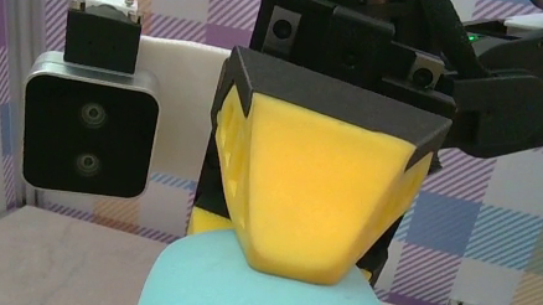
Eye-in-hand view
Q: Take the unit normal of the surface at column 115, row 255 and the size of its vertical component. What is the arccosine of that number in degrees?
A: 0 degrees
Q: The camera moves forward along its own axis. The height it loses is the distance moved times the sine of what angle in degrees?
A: 17 degrees
